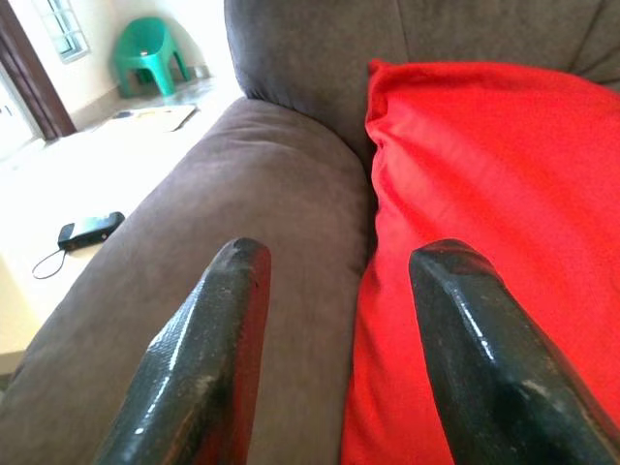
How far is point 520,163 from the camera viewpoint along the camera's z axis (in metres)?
0.416

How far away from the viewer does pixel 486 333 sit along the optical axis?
62mm

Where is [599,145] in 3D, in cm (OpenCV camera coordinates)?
(31.6, -9.4, 43.3)

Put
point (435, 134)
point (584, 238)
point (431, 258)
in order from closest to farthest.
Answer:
point (431, 258) < point (584, 238) < point (435, 134)

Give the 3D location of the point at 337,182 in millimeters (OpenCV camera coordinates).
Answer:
(33, -65, 530)

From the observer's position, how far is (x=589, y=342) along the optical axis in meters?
0.261

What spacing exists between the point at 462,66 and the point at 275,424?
529mm

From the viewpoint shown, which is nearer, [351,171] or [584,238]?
[584,238]

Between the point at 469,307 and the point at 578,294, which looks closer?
the point at 469,307

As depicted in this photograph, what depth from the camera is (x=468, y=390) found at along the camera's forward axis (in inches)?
2.59

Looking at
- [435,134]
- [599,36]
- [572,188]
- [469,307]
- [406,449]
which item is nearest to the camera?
[469,307]

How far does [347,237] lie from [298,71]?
30.3cm

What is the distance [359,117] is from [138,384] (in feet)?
1.957

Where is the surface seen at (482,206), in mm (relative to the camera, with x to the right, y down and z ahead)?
(162, -23, 373)

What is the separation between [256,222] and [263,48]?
35.6 centimetres

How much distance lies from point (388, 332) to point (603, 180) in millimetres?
270

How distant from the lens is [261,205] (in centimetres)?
40.8

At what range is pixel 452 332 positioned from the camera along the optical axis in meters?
0.072

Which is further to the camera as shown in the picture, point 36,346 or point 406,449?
point 36,346

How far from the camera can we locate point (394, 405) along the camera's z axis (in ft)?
0.864

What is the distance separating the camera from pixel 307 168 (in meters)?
0.508

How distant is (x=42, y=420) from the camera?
0.237 m

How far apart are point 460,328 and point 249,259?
44 mm
